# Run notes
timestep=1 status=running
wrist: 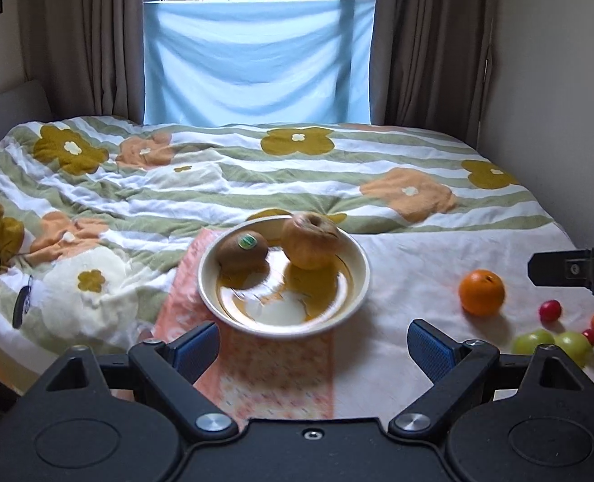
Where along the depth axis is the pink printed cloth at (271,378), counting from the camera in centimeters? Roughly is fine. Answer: 31cm
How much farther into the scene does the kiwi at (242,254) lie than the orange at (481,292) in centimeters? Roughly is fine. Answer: 6cm
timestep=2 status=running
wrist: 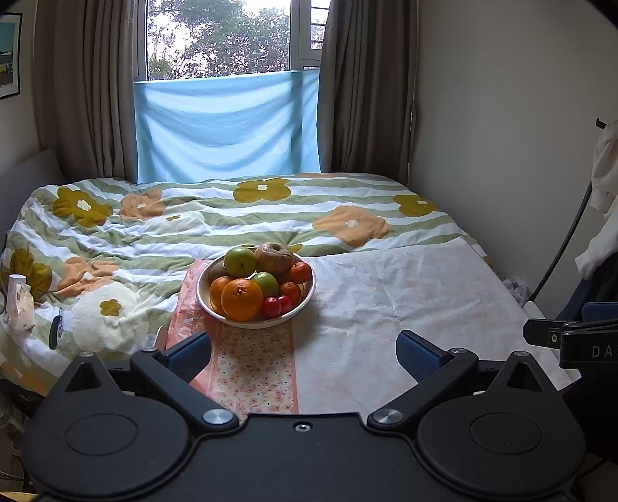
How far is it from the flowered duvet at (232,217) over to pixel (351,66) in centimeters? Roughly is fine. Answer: 108cm
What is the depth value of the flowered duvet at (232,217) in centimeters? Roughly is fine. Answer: 111cm
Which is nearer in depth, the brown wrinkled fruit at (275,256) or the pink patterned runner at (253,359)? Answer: the pink patterned runner
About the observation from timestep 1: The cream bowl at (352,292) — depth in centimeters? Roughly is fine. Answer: 38cm
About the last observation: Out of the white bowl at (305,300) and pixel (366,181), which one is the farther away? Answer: pixel (366,181)
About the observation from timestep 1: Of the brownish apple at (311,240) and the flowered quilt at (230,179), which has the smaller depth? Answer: the brownish apple
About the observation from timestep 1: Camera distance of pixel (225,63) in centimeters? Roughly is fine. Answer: 143cm
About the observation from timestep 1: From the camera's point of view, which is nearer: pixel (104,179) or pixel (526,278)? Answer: pixel (526,278)
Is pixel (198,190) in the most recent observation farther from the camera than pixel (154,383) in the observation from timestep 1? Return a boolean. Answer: true
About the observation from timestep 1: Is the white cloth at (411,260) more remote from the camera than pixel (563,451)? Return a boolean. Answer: true
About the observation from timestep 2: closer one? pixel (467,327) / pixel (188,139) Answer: pixel (467,327)
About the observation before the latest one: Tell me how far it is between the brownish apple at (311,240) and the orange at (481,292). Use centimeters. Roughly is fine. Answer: 21cm
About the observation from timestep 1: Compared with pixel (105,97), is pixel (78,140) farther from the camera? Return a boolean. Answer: false
